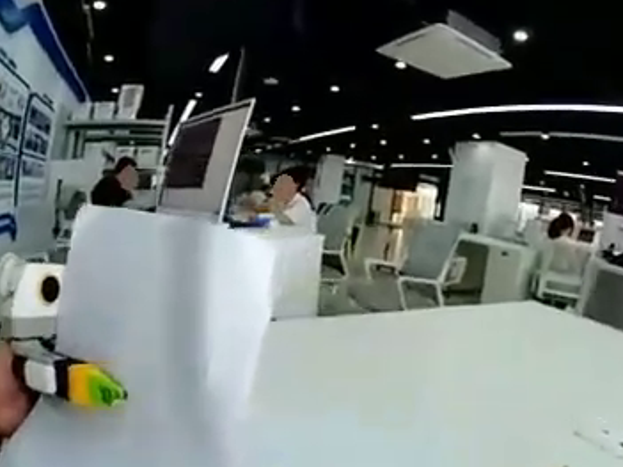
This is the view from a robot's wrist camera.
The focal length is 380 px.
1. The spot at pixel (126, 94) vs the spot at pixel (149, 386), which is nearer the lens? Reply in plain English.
Of the spot at pixel (149, 386) and the spot at pixel (126, 94), the one nearer the lens is the spot at pixel (149, 386).
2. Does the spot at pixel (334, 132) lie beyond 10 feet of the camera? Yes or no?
yes
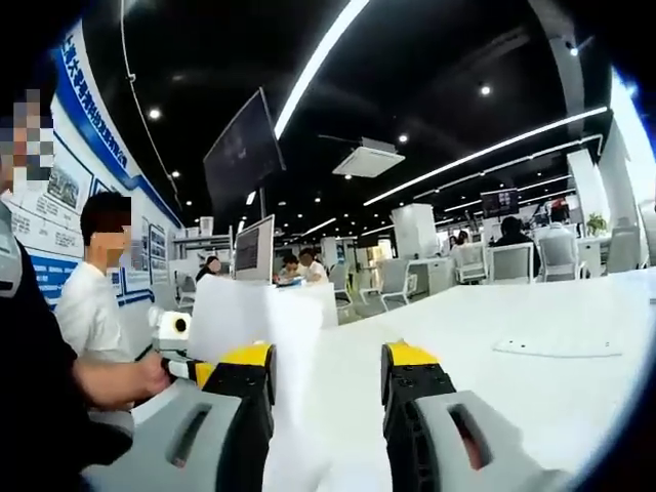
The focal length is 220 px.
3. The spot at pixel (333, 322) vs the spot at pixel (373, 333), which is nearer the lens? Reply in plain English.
Of the spot at pixel (373, 333) and the spot at pixel (333, 322), the one nearer the lens is the spot at pixel (373, 333).
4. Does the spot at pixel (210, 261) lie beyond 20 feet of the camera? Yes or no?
no
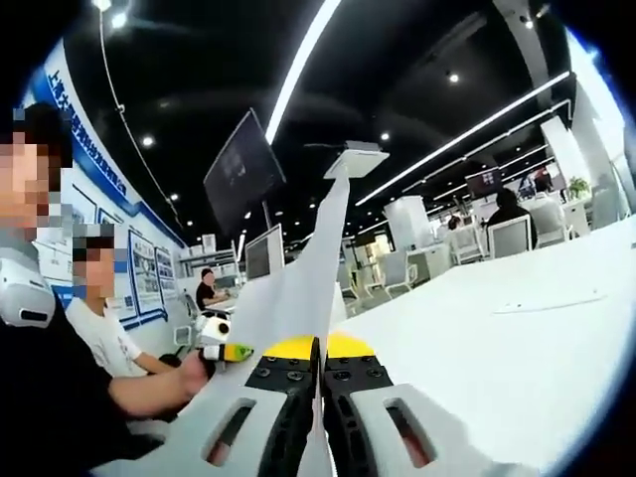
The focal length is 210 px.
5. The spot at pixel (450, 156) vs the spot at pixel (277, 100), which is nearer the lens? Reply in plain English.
Of the spot at pixel (277, 100) and the spot at pixel (450, 156), the one nearer the lens is the spot at pixel (277, 100).
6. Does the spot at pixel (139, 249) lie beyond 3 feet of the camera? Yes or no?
yes
